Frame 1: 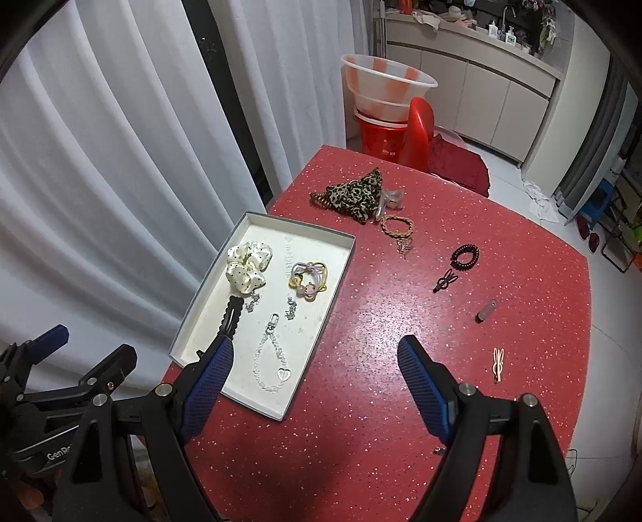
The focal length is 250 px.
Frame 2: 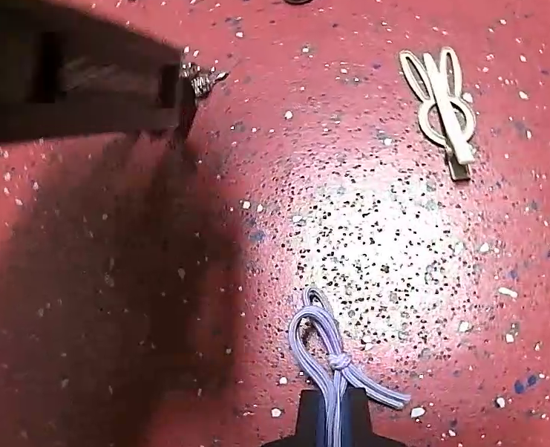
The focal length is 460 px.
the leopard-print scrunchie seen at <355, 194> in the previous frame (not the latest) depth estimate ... 16.9 inches
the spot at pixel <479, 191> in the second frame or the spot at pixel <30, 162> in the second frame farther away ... the spot at pixel <30, 162> in the second frame
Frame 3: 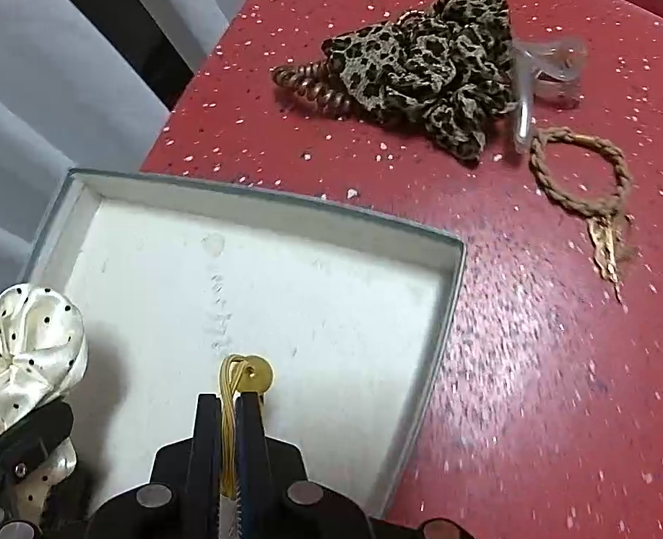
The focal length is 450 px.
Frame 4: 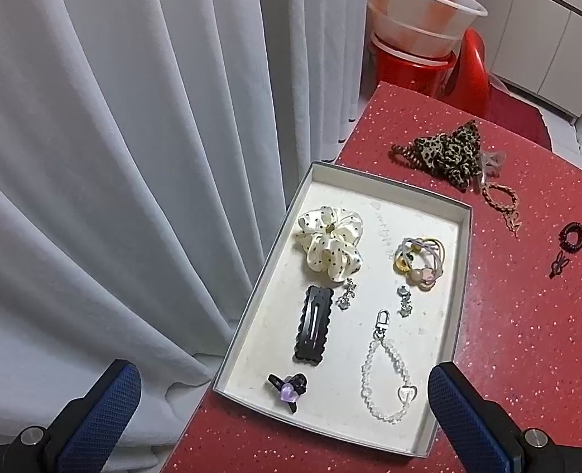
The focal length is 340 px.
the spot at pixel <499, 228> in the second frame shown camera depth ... 5.1 inches
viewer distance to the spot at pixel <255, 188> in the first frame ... 25.4 inches
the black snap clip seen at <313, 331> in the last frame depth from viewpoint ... 13.4 inches
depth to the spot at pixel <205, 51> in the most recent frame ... 14.4 inches
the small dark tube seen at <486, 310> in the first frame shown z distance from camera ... 12.9 inches
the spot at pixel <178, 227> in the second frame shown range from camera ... 6.1 inches
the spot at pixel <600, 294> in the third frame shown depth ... 7.3 inches
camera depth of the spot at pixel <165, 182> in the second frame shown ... 6.4 inches
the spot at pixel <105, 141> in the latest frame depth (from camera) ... 10.9 inches
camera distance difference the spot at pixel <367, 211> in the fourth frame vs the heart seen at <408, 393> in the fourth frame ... 4.5 inches
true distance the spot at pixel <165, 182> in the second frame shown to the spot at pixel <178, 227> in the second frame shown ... 0.8 inches
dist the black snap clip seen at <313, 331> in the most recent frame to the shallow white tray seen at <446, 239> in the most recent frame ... 8.0 inches
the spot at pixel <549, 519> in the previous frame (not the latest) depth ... 6.2 inches
